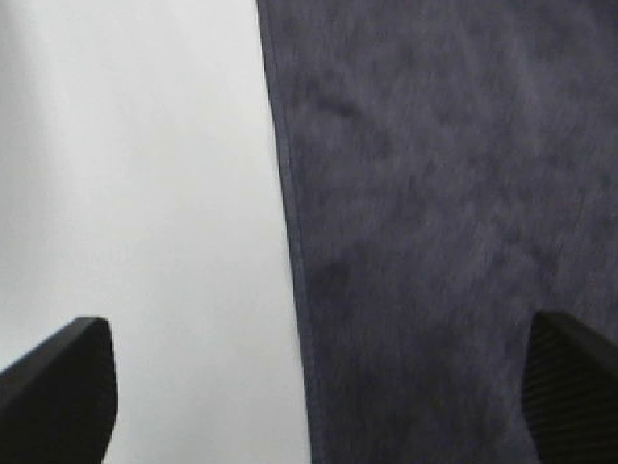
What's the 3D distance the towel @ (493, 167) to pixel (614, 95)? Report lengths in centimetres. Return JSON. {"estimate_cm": 7.7}
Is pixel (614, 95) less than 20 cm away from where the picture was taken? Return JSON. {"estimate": false}
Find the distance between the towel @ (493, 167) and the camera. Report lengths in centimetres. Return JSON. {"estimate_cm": 28.8}
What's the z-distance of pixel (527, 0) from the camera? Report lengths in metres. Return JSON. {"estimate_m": 0.330}
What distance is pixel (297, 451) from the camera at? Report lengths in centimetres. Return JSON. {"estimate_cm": 23.8}
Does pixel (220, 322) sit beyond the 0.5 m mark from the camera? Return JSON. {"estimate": false}
